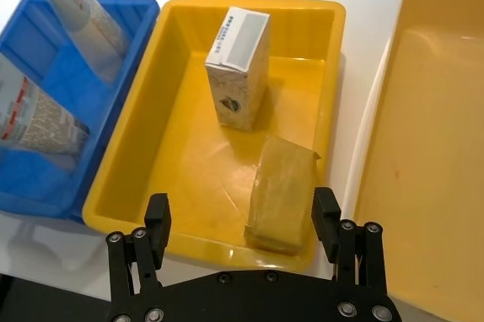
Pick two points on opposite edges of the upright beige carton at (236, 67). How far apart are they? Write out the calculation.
Actual size ≈ 11.2 cm
Endpoints: (225, 125), (248, 10)
Apparent size = √((248 - 225)² + (125 - 10)²) = 117 px
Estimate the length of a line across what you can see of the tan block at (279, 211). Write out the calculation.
Actual size ≈ 7.2 cm
Endpoints: (274, 251), (289, 141)
Apparent size = √((289 - 274)² + (251 - 141)²) = 111 px
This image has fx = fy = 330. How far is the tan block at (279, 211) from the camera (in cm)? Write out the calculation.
Depth = focal length × actual size / apparent size = 330 × 7.2 / 111 = 21.4 cm
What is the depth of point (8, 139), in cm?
24.1
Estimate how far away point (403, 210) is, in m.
0.296
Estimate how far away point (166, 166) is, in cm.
34.5
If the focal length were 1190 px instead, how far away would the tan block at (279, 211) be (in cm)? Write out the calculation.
Depth = focal length × actual size / apparent size = 1190 × 7.2 / 111 = 77.2 cm
